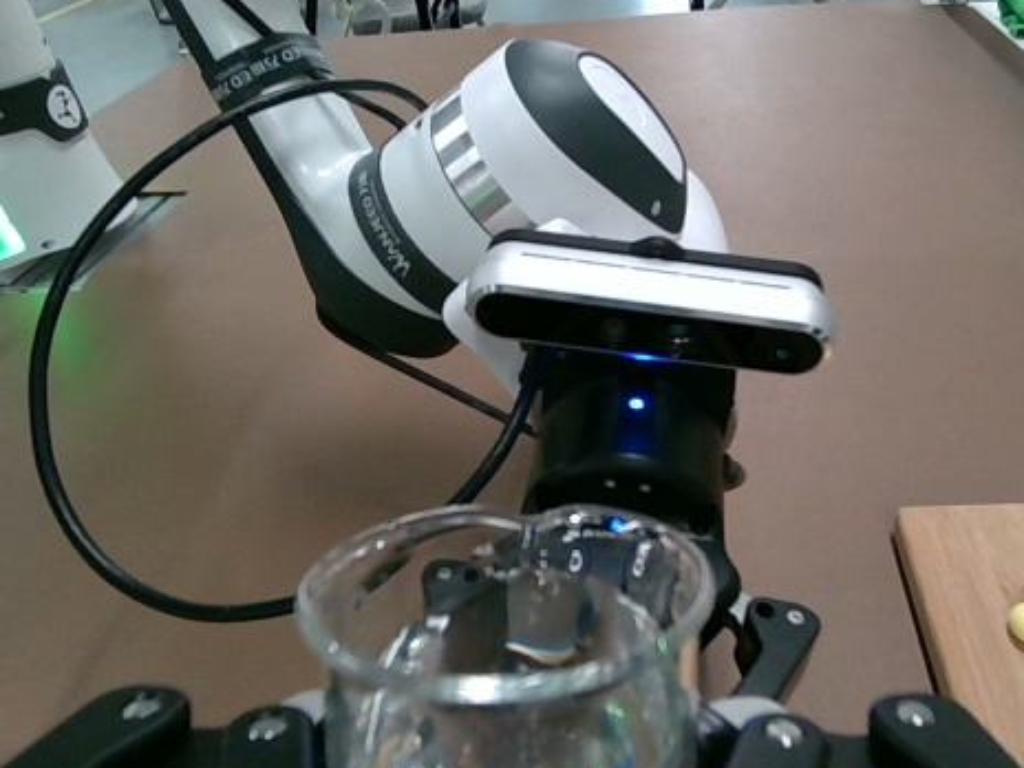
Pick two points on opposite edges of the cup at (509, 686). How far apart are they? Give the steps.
Real span ~ 4.8 cm
Edge pixels: (327, 686), (691, 686)
Span in the image = 691 - 327 = 364 px
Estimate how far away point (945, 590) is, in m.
0.380
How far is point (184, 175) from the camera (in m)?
0.907
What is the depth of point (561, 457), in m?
0.264
